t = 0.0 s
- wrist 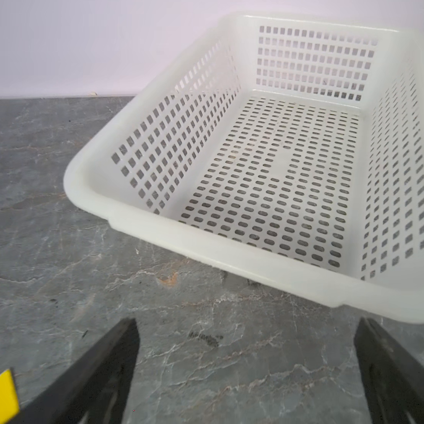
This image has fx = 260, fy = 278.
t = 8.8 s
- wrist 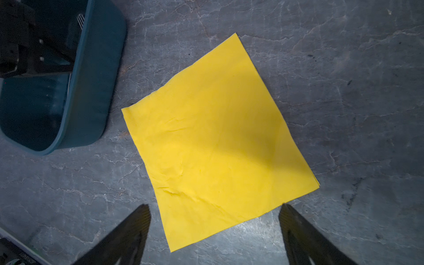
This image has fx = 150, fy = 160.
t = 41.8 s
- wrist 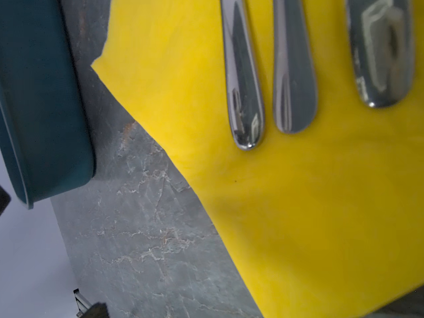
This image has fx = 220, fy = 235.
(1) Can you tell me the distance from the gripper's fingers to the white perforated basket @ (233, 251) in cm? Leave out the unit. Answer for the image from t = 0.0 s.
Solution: 5.5
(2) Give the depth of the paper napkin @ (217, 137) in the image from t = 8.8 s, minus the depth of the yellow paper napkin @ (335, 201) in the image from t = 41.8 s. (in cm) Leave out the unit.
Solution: 11.2
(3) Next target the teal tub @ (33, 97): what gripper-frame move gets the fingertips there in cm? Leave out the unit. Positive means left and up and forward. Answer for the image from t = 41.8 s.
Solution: (14.8, 6.4, 14.6)
